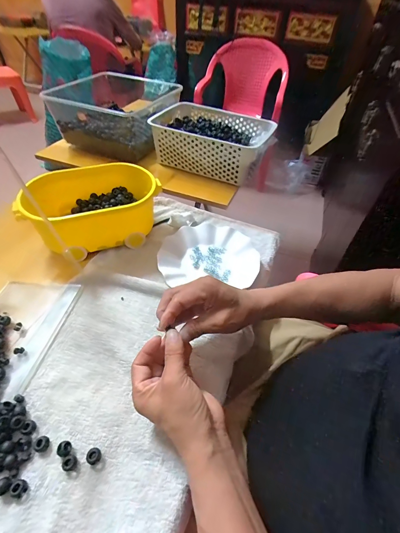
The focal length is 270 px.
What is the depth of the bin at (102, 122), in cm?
83.7
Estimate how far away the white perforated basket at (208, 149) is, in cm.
77.8
